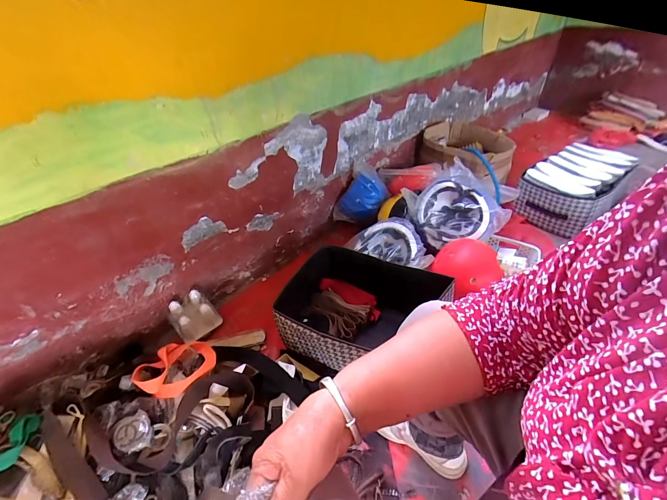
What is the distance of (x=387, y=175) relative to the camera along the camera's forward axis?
128.3 centimetres

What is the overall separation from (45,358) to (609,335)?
1.093m

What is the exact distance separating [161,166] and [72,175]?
0.176 metres

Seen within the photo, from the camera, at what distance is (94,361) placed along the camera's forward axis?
873 millimetres

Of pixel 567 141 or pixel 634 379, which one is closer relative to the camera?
pixel 634 379

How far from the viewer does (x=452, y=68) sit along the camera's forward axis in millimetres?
1382

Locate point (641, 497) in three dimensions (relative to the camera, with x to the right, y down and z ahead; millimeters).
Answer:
(155, 124, 158)

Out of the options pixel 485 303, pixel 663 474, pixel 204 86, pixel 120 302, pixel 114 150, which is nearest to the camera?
pixel 663 474

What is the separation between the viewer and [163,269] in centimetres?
89.2

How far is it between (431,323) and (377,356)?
0.072 metres

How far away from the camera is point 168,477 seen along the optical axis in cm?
60.9

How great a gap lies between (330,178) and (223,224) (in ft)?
1.486

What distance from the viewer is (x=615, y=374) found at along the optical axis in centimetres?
19.1

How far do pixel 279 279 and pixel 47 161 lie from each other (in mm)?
753

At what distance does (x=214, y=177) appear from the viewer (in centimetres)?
88.2

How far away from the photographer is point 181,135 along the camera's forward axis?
0.792 metres

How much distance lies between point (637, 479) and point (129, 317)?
1.033 m

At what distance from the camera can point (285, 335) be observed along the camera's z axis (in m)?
0.870

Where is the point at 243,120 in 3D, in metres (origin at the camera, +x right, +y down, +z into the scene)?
(-0.271, -0.391, 0.947)

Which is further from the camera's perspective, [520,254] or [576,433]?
[520,254]

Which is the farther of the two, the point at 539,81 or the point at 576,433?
the point at 539,81

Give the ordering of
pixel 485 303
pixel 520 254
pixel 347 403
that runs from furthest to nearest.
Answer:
pixel 520 254 → pixel 485 303 → pixel 347 403

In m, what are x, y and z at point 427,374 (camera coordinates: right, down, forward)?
(0.088, 0.116, 0.292)
